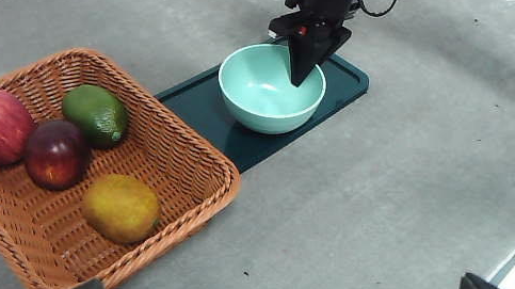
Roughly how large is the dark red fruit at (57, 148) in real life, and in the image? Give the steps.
Actual span ≈ 6.9 cm
Opposite edges: (57, 119), (57, 190)
Apparent span = 190 - 119 = 71 px
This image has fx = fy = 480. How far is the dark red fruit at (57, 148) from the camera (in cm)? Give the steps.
Depth = focal length × actual span / apparent span = 480 × 6.9 / 71 = 46.6 cm
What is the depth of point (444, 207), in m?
0.502
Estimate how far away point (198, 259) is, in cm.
45.3
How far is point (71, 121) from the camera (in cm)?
50.1
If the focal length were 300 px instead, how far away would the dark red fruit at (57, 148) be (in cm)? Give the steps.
Depth = focal length × actual span / apparent span = 300 × 6.9 / 71 = 29.2 cm
